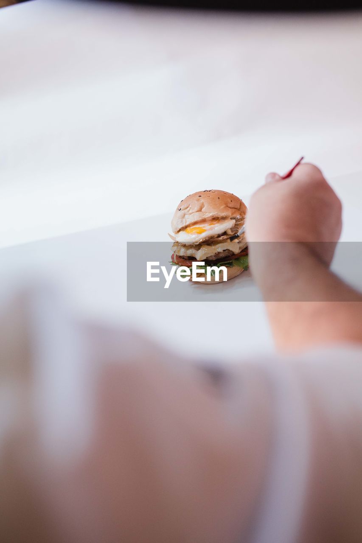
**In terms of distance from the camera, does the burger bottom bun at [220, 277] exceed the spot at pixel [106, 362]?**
Yes.

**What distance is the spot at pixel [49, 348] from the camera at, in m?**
The spot at pixel [49, 348] sits about 0.455 meters away.

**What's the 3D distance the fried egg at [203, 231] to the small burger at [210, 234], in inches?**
approx 0.4 inches

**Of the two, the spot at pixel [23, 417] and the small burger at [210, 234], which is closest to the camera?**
Pretty sure it's the spot at pixel [23, 417].

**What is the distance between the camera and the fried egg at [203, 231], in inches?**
It's 26.8 inches away.

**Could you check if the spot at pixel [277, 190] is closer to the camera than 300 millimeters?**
No.

